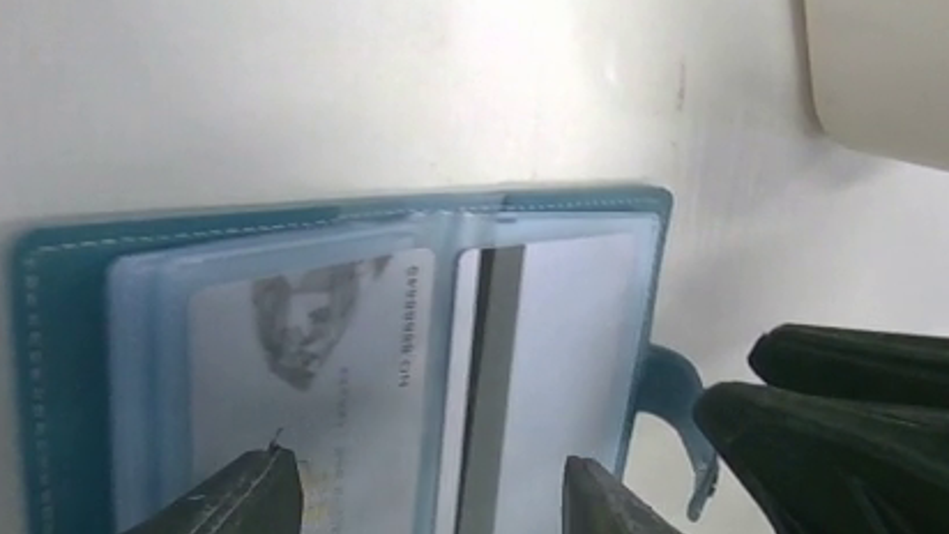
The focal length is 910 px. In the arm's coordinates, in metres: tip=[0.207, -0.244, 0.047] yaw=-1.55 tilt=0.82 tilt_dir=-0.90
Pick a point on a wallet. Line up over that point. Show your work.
Wallet: pixel (436, 346)
Going straight down, the gripper lands at: (333, 396)
Offset right in the image ≈ 0.026 m
Offset up in the image ≈ 0.002 m
Image right, in the arm's axes = (cos(yaw), sin(yaw)) = (cos(-1.55), sin(-1.55)) = (0.021, -1.000)
Image up, in the arm's axes = (-sin(yaw), cos(yaw)) = (1.000, 0.021)
Move = offset right × image right + offset up × image up = 0.026 × (0.021, -1.000) + 0.002 × (1.000, 0.021) = (0.003, -0.026) m
Target = tip + move = (0.207, -0.244) + (0.003, -0.026) = (0.210, -0.270) m
Distance to move = √(0.003² + (-0.026)²) = 0.026 m
Already lined up (within 0.02 m)? 0.026 ≥ 0.02, so no
